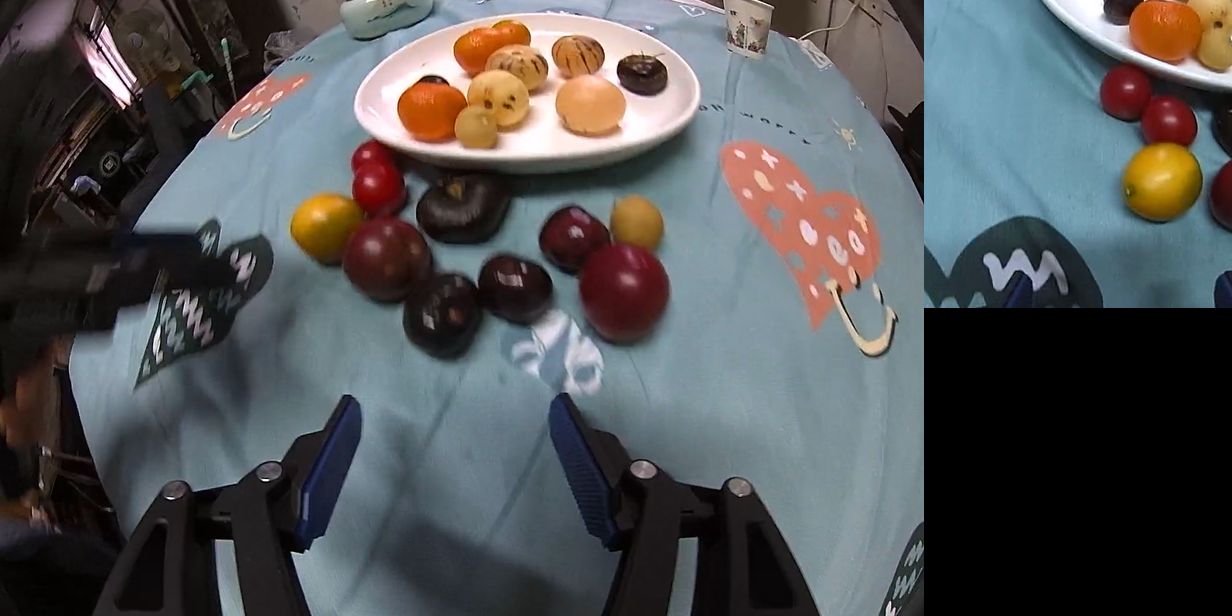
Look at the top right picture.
Query: I need the actual distance from the small dark plum @ column 1122, row 1 to the yellow fruit @ column 1160, row 180, not the on-screen one. In inches, please. Roughly is fine. Answer in JSON.
Result: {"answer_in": 5}
Query: What's the z-distance of the yellow fruit @ column 1160, row 180 from the camera in inches? Roughly is fine. Answer in JSON.
Result: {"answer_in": 6}
Query: Check whether the yellow fruit @ column 1160, row 180 measures more than 2 inches from side to side. Answer in JSON.
Result: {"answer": false}
